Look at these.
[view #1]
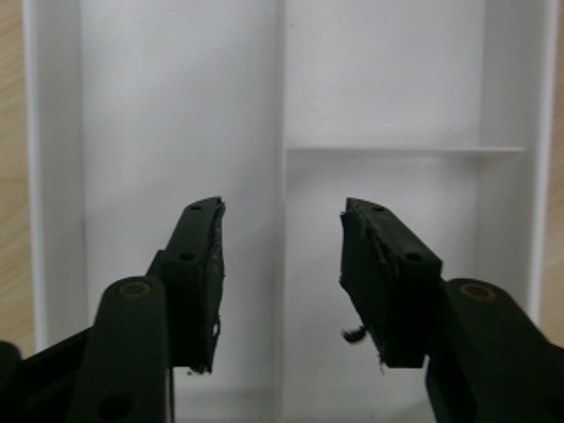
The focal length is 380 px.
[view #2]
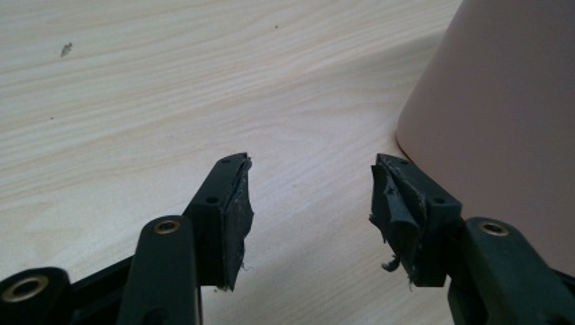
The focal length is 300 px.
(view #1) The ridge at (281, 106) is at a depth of 5 in.
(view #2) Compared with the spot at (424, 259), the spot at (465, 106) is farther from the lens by 2 in.
